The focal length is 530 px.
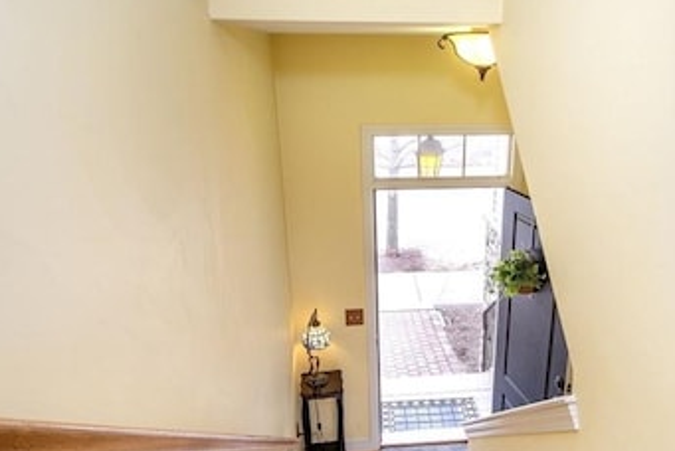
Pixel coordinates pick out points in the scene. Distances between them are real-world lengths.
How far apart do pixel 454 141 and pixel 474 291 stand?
405 centimetres

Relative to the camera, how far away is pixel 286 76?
345 cm

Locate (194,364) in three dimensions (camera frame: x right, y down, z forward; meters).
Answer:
(-0.39, 0.40, 1.59)

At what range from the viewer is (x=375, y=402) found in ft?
13.9

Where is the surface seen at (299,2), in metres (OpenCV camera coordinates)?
(-0.11, -0.73, 1.79)

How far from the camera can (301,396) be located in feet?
13.1

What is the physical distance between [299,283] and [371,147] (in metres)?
1.11

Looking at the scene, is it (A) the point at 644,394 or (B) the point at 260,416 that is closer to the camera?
(A) the point at 644,394

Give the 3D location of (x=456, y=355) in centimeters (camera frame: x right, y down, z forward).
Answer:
(139, 148, 591)

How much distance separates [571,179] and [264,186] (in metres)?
1.90

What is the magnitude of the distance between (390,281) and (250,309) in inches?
218

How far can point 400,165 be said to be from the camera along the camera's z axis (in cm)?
374

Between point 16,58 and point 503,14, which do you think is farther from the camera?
point 503,14

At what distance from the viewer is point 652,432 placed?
0.97 metres

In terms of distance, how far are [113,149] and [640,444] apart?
1.23 meters

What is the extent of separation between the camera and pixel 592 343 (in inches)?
48.2

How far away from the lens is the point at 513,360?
3.61m

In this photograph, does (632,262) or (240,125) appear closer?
(632,262)

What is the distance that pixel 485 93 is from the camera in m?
3.49

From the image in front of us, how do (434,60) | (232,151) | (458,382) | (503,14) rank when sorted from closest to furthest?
(503,14)
(232,151)
(434,60)
(458,382)

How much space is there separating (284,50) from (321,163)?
2.47ft

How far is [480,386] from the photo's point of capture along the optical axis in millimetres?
5164

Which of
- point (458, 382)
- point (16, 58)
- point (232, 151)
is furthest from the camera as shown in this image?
point (458, 382)
